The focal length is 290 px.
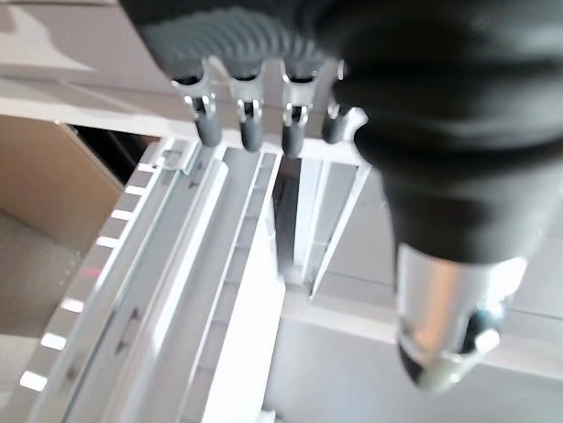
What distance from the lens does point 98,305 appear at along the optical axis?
249 millimetres

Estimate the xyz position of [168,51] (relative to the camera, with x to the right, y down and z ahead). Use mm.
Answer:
(-32, -45, 86)

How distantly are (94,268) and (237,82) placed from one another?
0.27 meters

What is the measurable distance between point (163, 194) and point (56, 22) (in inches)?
6.27

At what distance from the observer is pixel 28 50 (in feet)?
0.77

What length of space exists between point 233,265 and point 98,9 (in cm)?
20.8

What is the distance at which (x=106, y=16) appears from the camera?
196mm

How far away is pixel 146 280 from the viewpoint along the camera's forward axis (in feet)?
0.87

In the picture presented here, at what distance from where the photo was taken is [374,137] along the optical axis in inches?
2.72

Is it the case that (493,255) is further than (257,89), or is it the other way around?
(257,89)

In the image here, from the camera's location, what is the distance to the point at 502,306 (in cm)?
7.4

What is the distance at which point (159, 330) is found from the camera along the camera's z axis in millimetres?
235

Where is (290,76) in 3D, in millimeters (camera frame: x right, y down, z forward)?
(4, -55, 122)

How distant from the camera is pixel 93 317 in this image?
0.24 m

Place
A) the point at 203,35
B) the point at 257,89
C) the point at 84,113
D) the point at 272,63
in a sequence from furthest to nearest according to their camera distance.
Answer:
1. the point at 84,113
2. the point at 272,63
3. the point at 257,89
4. the point at 203,35

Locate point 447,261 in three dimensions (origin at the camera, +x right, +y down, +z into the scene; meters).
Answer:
(0.040, 0.012, 0.068)

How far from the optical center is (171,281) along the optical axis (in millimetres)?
255

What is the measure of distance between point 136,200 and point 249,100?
0.26 meters

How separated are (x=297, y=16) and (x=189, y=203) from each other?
26.4 cm

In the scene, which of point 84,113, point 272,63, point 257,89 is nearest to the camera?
point 257,89

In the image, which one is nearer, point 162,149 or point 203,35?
point 203,35

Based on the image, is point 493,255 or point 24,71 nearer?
point 493,255

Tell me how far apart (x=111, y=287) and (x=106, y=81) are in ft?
0.57
